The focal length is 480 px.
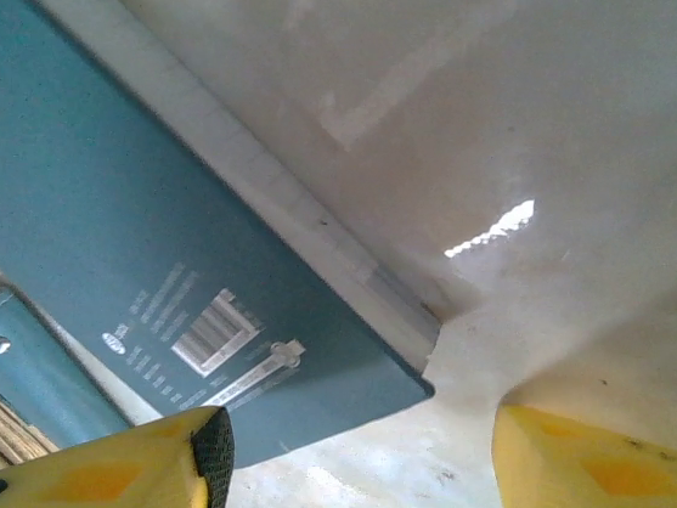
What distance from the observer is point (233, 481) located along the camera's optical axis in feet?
0.60

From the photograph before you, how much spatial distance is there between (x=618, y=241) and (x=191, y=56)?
6.9 centimetres

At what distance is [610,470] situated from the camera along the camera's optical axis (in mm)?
69

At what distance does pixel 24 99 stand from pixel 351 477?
0.383ft

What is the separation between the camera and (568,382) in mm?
77

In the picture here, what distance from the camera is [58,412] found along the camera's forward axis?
0.19 m

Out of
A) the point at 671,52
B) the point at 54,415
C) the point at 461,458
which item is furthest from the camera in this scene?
the point at 54,415

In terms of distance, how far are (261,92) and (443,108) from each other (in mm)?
29

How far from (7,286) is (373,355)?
16.7 cm

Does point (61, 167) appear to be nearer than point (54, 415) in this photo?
Yes

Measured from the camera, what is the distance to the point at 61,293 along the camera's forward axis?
11.1cm

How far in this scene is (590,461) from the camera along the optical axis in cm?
6.9

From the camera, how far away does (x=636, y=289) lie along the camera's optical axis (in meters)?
0.06

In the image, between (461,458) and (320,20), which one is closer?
(320,20)

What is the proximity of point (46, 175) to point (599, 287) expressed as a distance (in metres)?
0.09

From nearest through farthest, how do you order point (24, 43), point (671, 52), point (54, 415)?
point (671, 52), point (24, 43), point (54, 415)

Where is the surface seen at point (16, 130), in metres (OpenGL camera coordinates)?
(-0.055, 0.021, -0.082)

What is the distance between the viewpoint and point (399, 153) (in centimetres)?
6.8

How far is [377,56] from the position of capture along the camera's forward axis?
0.06 m

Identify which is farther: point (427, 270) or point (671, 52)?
point (427, 270)

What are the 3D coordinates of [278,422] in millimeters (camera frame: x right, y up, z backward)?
(-12, -35, -101)

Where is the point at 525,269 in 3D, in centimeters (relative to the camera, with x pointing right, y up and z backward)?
(2.7, -0.2, -6.9)
